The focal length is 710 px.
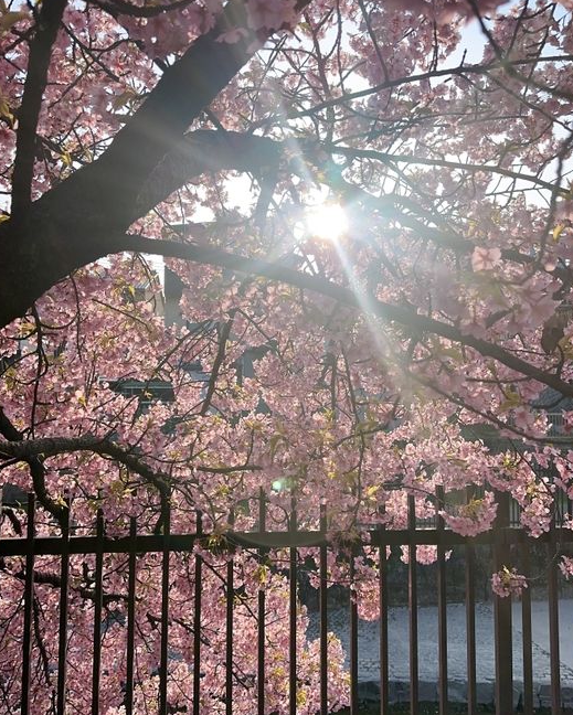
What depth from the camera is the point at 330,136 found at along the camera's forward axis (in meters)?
3.10

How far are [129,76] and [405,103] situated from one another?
1.42m

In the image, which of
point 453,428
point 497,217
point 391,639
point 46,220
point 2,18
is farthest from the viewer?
point 391,639

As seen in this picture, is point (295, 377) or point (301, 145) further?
point (295, 377)

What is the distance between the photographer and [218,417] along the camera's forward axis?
4.59m

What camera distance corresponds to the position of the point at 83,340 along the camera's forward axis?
15.4 ft

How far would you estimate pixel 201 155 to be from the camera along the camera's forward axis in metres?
2.53

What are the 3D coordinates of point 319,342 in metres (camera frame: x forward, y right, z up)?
(4.39, 0.21, 0.09)

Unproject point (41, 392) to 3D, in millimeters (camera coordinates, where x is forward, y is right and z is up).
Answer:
(4596, -1577, -223)

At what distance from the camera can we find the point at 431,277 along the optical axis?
9.08 ft

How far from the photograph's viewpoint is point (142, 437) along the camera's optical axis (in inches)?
173

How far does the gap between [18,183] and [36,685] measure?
416 cm

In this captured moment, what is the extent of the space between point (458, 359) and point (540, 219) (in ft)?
7.26

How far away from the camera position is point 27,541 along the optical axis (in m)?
3.25

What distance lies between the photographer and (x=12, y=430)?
3777 mm

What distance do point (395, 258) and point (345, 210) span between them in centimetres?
47

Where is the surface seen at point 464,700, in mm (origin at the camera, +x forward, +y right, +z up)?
(10057, 2524, -4865)

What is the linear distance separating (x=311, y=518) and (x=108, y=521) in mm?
1223

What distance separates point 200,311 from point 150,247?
246cm

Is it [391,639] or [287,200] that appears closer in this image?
[287,200]

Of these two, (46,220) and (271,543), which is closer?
(46,220)

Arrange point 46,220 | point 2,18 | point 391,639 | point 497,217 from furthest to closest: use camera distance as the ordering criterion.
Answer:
point 391,639 > point 497,217 > point 46,220 > point 2,18

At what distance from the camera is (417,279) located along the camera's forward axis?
2.91m
